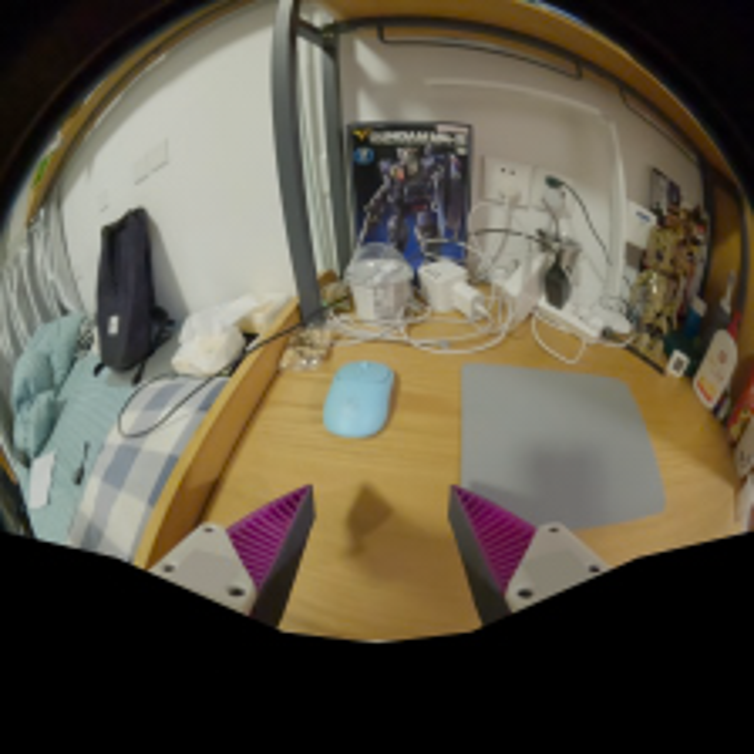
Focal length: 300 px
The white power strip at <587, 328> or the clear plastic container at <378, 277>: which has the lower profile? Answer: the white power strip
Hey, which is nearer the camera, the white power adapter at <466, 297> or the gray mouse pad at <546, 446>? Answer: the gray mouse pad
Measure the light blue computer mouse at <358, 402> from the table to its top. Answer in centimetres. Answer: 2.9 cm
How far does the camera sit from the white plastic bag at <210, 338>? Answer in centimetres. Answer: 51.3 cm
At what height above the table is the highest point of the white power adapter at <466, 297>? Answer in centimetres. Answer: 4.7 cm
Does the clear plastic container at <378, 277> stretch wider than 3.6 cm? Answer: yes
